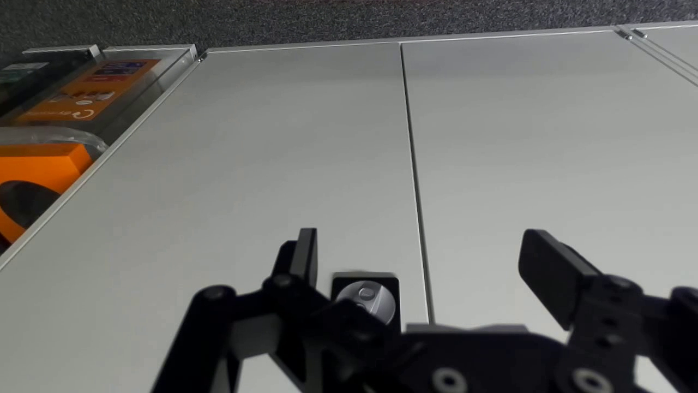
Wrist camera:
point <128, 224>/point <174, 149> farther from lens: Point <174, 149>.
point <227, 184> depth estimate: 672 mm.
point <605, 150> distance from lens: 653 mm.
